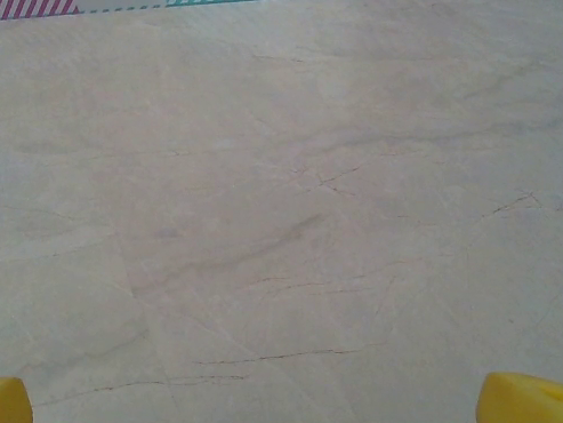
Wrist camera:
What depth would a depth sensor at the camera report for pixel (433,100)?
(A) 27.7 cm
(B) 54.5 cm
(C) 107.2 cm
(D) 14.1 cm
Answer: (A) 27.7 cm
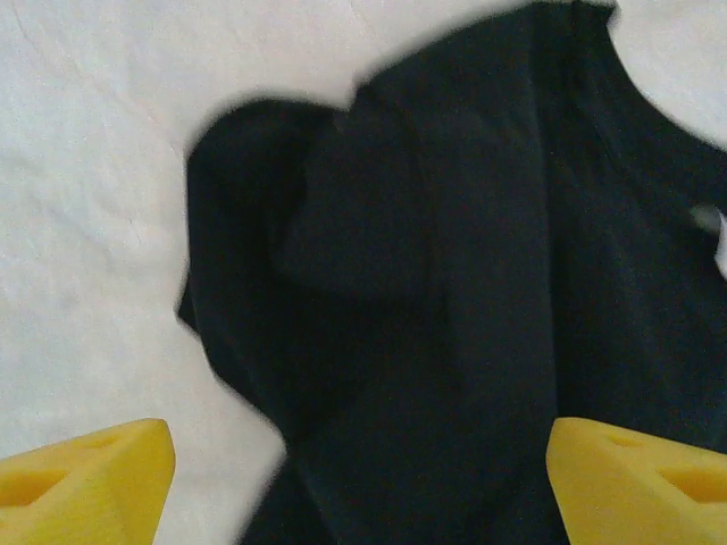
What depth would a depth sensor at the camera report for pixel (676,453)?
(A) 7.2 cm
(B) 32.4 cm
(C) 3.4 cm
(D) 15.3 cm
Answer: (A) 7.2 cm
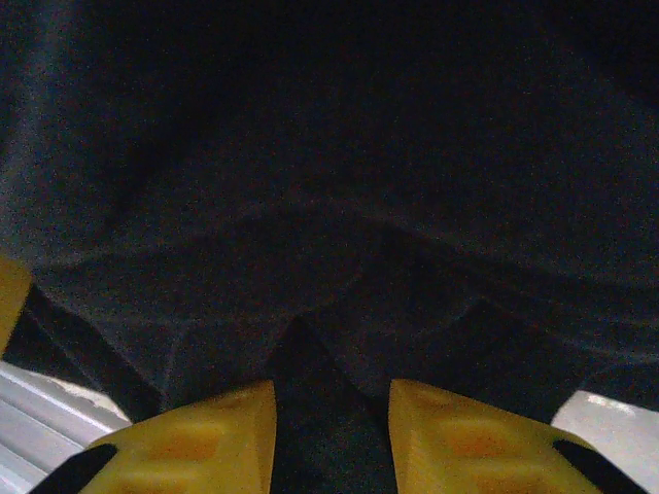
What depth would a depth sensor at the camera report for pixel (549,376)?
(A) 9.7 cm
(B) 16.1 cm
Answer: (A) 9.7 cm
